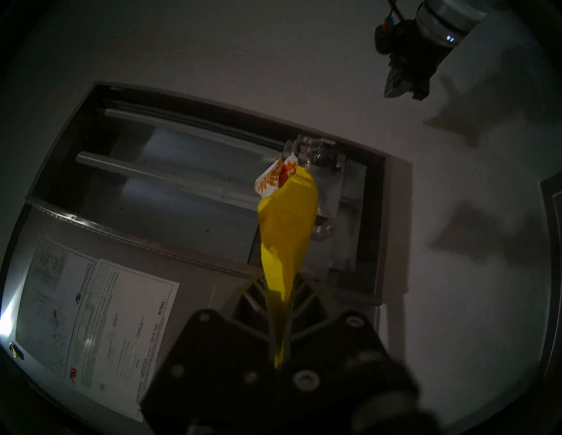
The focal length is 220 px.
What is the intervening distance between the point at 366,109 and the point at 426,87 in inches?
9.45

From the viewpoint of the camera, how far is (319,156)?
38.8cm

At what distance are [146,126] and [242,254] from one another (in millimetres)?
325

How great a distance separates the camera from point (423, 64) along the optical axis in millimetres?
270

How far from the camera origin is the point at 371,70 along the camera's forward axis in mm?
565

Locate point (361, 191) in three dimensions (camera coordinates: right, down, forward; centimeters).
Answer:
(15.4, -5.1, 39.5)

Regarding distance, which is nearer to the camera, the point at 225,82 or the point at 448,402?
the point at 448,402

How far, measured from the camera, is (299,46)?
561 millimetres

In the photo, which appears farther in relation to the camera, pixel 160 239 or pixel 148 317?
pixel 160 239

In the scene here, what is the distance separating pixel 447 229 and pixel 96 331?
681 millimetres

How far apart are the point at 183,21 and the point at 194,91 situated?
1.172 ft

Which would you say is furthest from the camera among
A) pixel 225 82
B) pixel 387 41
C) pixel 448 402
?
pixel 225 82

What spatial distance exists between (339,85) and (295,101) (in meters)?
0.144

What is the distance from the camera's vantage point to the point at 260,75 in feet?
1.666

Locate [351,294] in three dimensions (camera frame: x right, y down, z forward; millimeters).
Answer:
(111, 118, 325)

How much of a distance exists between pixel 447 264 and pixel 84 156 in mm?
756

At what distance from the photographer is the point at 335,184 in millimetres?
395

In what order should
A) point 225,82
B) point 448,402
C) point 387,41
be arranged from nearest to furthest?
point 387,41 → point 448,402 → point 225,82

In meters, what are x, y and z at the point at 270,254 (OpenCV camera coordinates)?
(-0.005, 0.020, 0.116)

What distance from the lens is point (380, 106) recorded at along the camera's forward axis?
530 millimetres

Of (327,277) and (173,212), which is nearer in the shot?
(327,277)

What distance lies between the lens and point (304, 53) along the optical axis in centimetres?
55.4

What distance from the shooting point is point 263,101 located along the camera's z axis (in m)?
0.485
